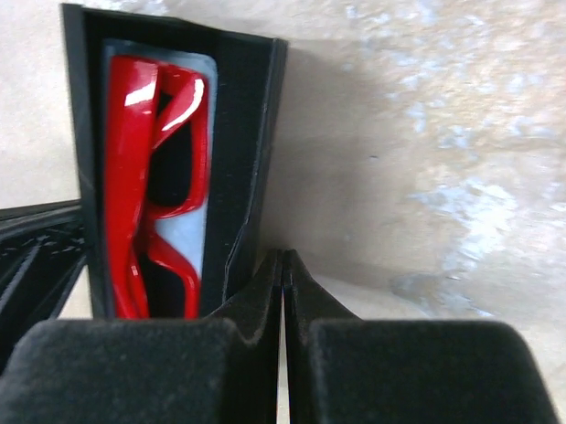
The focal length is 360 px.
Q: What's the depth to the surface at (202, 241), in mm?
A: 155 mm
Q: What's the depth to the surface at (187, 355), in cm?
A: 3.2 cm
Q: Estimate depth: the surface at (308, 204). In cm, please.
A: 14.1 cm
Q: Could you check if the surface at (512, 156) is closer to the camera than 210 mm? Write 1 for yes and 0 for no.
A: 1
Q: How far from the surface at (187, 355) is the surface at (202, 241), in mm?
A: 125 mm
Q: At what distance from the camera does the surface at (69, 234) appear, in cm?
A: 15.4 cm
